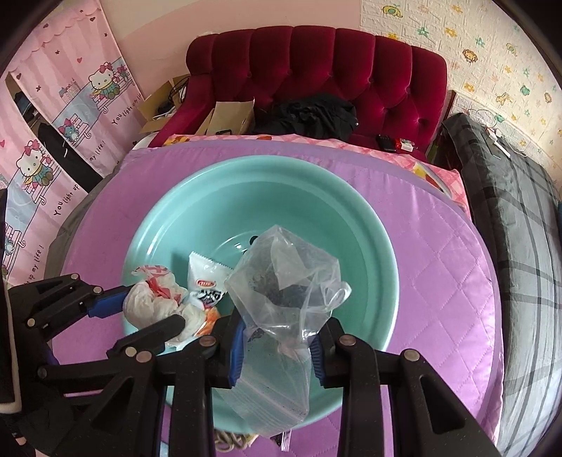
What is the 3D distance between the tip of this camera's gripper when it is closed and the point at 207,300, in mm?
123

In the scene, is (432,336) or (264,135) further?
(264,135)

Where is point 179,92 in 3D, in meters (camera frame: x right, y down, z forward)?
(-0.494, -0.761, 0.811)

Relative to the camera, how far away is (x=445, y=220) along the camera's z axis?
261mm

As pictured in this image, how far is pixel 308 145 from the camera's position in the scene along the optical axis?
1.187 feet

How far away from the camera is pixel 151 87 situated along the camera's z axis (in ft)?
3.28

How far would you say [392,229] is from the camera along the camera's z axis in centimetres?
27.1

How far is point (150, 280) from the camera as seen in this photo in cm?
13.9

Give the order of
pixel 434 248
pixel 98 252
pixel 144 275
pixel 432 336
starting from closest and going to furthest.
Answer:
pixel 144 275 < pixel 432 336 < pixel 434 248 < pixel 98 252

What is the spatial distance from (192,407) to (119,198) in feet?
1.48

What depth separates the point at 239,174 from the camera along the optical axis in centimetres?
23.8

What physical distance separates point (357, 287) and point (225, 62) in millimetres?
1078

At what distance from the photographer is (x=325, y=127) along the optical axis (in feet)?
2.34

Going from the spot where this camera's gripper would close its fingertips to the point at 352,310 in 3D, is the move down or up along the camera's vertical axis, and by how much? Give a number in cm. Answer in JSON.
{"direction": "down", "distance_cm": 3.0}

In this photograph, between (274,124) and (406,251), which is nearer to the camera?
(406,251)

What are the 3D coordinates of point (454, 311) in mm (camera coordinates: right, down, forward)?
(238, 90, 206)

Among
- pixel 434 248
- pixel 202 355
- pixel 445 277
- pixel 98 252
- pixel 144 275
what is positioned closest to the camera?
pixel 202 355

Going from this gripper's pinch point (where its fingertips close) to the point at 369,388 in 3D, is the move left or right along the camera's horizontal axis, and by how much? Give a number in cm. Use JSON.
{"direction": "right", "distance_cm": 2.7}

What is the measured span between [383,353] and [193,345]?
0.254ft

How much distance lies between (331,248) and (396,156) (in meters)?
0.28

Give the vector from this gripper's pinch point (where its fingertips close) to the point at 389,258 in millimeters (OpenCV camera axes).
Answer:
(93, -24, 36)

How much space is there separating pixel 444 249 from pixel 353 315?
0.608 ft

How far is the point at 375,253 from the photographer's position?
177mm

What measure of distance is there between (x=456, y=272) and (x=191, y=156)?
49.4cm

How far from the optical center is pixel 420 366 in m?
0.06

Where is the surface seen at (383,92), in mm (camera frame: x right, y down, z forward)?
(460, -653, 677)
